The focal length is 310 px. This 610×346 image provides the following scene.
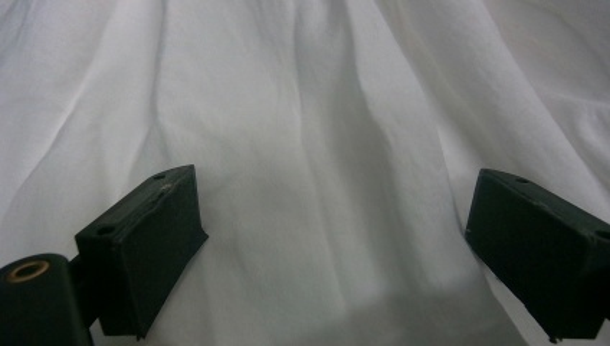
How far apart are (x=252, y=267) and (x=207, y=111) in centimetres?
6.8

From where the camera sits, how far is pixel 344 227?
10.6 cm

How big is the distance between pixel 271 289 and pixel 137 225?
0.155 ft

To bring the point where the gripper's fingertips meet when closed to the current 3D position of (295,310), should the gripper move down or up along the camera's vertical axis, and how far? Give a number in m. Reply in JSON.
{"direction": "down", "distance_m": 0.034}

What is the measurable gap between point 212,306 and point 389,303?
0.170ft

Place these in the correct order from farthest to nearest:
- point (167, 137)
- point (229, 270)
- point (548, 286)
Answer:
point (167, 137) → point (229, 270) → point (548, 286)

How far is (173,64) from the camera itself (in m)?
0.14

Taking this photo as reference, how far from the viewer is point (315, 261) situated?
3.95 inches

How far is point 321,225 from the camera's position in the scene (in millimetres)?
106

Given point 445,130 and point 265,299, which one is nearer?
point 265,299

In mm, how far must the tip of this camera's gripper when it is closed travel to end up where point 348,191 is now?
6

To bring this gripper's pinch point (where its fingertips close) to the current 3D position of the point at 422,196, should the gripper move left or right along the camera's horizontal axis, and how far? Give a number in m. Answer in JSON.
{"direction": "right", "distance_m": 0.030}

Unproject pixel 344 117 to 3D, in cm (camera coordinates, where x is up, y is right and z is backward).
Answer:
(2.2, 1.6, -12.3)

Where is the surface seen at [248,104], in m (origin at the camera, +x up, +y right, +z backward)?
(0.028, -0.024, -0.129)

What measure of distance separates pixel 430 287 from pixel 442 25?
0.384 feet

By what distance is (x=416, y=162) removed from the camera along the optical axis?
11.1cm

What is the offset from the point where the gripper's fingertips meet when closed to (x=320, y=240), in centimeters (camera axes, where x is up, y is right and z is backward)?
(-1.5, -0.5, 1.0)

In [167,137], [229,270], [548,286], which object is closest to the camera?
[548,286]

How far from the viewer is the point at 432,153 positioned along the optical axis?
114 millimetres

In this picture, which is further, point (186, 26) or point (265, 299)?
point (186, 26)

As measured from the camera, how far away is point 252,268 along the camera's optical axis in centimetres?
8.9

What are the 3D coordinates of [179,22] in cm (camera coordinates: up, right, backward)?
(7.1, -6.0, -14.7)

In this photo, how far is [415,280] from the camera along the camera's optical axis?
0.10 meters

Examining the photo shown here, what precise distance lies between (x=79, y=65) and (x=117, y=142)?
0.04 meters

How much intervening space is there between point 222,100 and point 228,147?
2.4cm

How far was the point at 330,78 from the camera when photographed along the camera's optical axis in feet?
0.43

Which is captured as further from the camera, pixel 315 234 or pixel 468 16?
pixel 468 16
